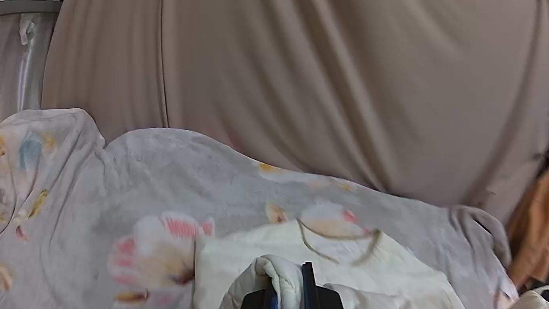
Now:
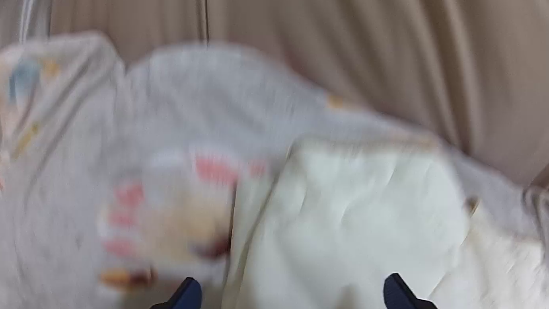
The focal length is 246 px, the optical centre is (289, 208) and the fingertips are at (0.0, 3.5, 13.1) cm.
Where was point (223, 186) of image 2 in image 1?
[186, 239]
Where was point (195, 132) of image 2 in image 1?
[165, 201]
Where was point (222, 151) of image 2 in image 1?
[183, 215]
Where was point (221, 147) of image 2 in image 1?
[183, 212]
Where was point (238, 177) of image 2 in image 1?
[195, 233]
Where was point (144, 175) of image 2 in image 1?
[134, 233]
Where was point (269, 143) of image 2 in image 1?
[215, 207]
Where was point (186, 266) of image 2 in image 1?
[168, 289]
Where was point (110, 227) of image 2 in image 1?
[116, 267]
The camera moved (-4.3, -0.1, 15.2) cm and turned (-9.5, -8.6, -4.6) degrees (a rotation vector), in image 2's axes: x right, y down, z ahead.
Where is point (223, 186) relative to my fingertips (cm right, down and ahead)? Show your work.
In image 1: (186, 239)
Lens distortion: small
Corrected for the turn = (186, 239) rotated by (9.5, 8.6, 4.6) degrees = (227, 191)
Parallax in y = 191 - 186 = 5 px, too small to triangulate
Depth by eye ≈ 26.7 cm
Right of the camera ≈ -7.4 cm
Down from the camera ≈ -2.5 cm
Offset = (right, down, depth) - fingertips = (-7.4, -2.5, 26.7) - (0.0, 3.5, 13.1) = (-7.4, -6.0, 13.6) cm
Between the fingers? no
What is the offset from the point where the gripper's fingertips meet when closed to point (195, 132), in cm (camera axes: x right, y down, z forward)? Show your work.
In image 1: (165, 201)
Lens distortion: too large to triangulate
Depth by eye ≈ 29.8 cm
Right of the camera ≈ -12.4 cm
Down from the camera ≈ -10.1 cm
Offset = (right, down, depth) - fingertips = (-12.4, -10.1, 29.8) - (0.0, 3.5, 13.1) = (-12.4, -13.6, 16.7) cm
Between the fingers? no
